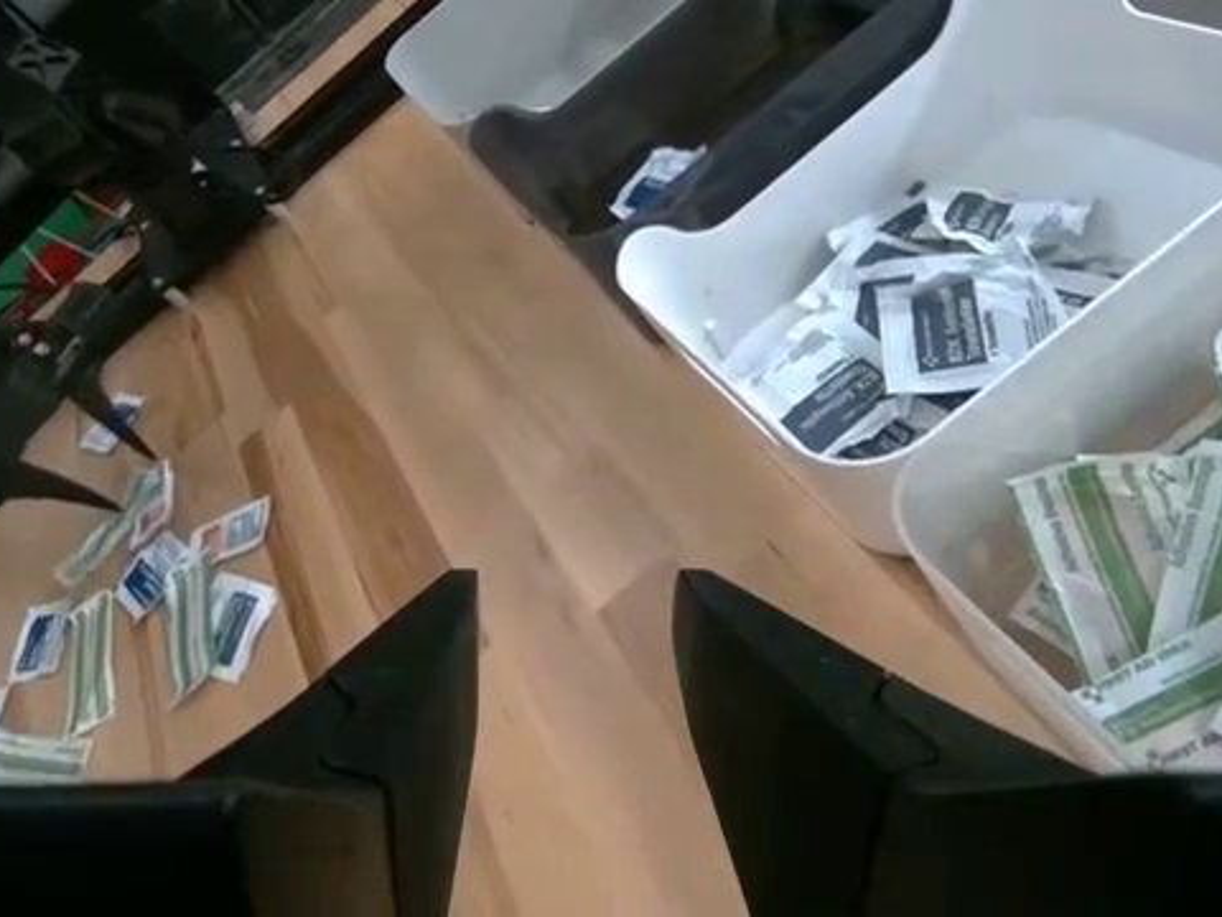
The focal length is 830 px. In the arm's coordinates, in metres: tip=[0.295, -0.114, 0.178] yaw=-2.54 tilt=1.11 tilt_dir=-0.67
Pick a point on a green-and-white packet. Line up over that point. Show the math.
Green-and-white packet: pixel (1151, 701)
Going straight down, the gripper lands at: (880, 864)
Gap right in the image: about 0.075 m
Gap up in the image: about 0.023 m
Image right, in the arm's axes = (cos(yaw), sin(yaw)) = (cos(-2.54), sin(-2.54)) = (-0.824, -0.566)
Image up, in the arm's axes = (-sin(yaw), cos(yaw)) = (0.566, -0.824)
Move = gap right * image right + gap up * image up = 0.075 * (-0.824, -0.566) + 0.023 * (0.566, -0.824) = (-0.049, -0.061) m
Target = tip + move = (0.295, -0.114) + (-0.049, -0.061) = (0.246, -0.175) m
Length of the move = sqrt((-0.049)^2 + (-0.061)^2) = 0.078 m
Lined up already (within 0.02 m)? 0.078 >= 0.02, so no
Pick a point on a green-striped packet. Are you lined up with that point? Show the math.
Green-striped packet: pixel (1090, 500)
Going straight down, the gripper lands at: (880, 864)
Gap right in the image: about 0.082 m
Gap up in the image: about 0.072 m
Image right, in the arm's axes = (cos(yaw), sin(yaw)) = (cos(-2.54), sin(-2.54)) = (-0.824, -0.566)
Image up, in the arm's axes = (-sin(yaw), cos(yaw)) = (0.566, -0.824)
Move = gap right * image right + gap up * image up = 0.082 * (-0.824, -0.566) + 0.072 * (0.566, -0.824) = (-0.027, -0.106) m
Target = tip + move = (0.295, -0.114) + (-0.027, -0.106) = (0.268, -0.220) m
Length of the move = sqrt((-0.027)^2 + (-0.106)^2) = 0.109 m
Lined up (within 0.02 m)? 0.109 >= 0.02, so no
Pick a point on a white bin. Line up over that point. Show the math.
White bin: pixel (1073, 98)
Going straight down, the gripper lands at: (880, 864)
Gap right in the image: about 0.144 m
Gap up in the image: about 0.247 m
Image right, in the arm's axes = (cos(yaw), sin(yaw)) = (cos(-2.54), sin(-2.54)) = (-0.824, -0.566)
Image up, in the arm's axes = (-sin(yaw), cos(yaw)) = (0.566, -0.824)
Move = gap right * image right + gap up * image up = 0.144 * (-0.824, -0.566) + 0.247 * (0.566, -0.824) = (0.021, -0.285) m
Target = tip + move = (0.295, -0.114) + (0.021, -0.285) = (0.316, -0.399) m
Length of the move = sqrt(0.021^2 + (-0.285)^2) = 0.286 m
Lined up already (within 0.02 m)? 0.286 >= 0.02, so no
